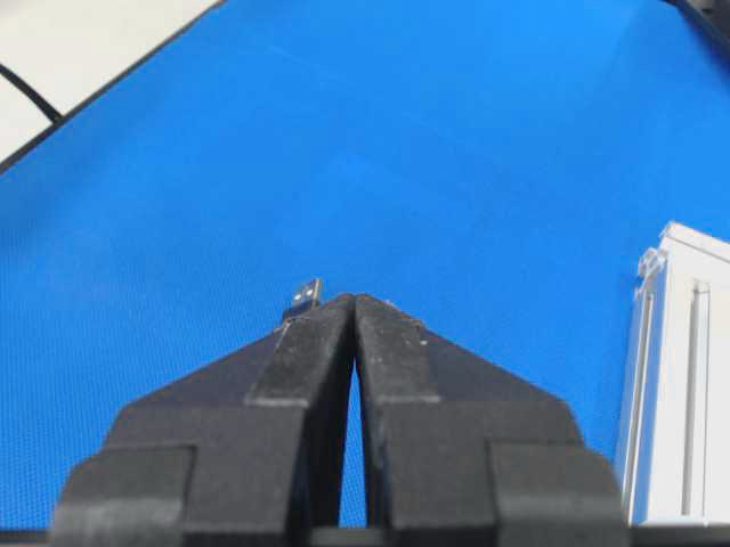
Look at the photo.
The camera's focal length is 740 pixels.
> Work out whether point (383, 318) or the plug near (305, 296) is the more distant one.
plug near (305, 296)
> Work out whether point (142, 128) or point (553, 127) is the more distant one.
point (553, 127)
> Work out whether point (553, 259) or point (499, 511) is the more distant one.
point (553, 259)
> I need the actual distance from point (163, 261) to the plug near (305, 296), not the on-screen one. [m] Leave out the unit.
0.058
